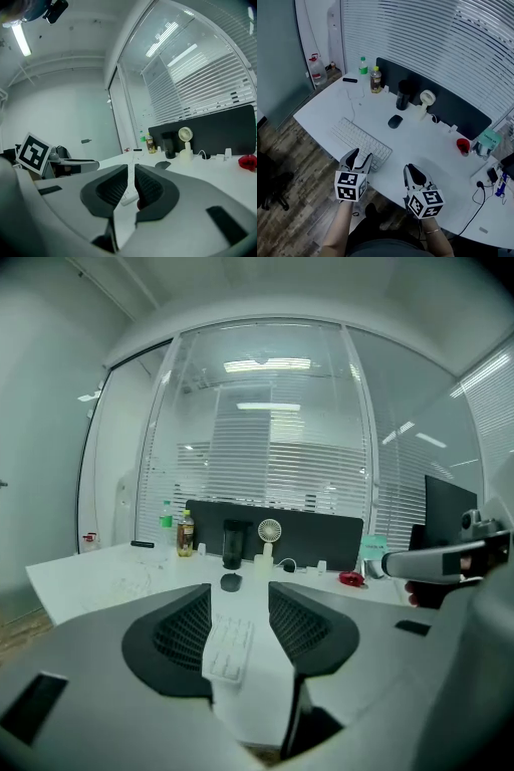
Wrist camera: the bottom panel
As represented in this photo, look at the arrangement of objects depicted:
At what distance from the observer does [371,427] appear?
0.61m

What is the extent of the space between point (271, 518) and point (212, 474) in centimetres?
37.0

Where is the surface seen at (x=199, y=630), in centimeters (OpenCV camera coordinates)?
(-3.9, 8.3, 8.7)

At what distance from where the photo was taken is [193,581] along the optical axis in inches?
16.91

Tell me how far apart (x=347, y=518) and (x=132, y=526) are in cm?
112.2

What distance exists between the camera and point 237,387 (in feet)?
2.34

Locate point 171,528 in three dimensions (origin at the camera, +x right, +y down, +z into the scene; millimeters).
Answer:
(-396, 70, 645)

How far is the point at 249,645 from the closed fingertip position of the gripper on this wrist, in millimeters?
230

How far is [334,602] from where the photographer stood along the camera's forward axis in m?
0.07

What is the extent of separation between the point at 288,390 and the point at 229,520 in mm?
756

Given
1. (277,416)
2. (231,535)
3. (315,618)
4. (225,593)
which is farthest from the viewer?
(277,416)

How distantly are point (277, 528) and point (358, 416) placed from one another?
72.7 cm

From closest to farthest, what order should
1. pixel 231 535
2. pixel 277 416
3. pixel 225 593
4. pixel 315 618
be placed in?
pixel 315 618
pixel 225 593
pixel 231 535
pixel 277 416

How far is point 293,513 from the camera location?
618 mm

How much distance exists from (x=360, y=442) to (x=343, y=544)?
0.50 m

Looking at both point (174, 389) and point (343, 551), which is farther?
point (174, 389)

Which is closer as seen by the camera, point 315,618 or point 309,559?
point 315,618

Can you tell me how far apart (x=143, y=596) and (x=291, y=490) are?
0.68 metres

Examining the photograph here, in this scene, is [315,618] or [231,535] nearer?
[315,618]

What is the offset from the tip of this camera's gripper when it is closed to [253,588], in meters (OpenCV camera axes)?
(-0.005, 0.186, 0.344)

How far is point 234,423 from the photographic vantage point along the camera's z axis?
71.6cm

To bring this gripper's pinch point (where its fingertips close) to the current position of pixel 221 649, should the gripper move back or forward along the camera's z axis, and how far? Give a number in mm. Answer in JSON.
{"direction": "forward", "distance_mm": 100}

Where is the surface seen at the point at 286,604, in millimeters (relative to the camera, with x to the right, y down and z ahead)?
(20, 60, 92)

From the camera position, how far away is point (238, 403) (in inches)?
28.10

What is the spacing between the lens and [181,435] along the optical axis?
73.7 centimetres

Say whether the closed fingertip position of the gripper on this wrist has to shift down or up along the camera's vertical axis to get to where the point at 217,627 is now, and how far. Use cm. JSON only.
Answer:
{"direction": "down", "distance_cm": 18.5}

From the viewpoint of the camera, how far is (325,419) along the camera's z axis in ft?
2.19
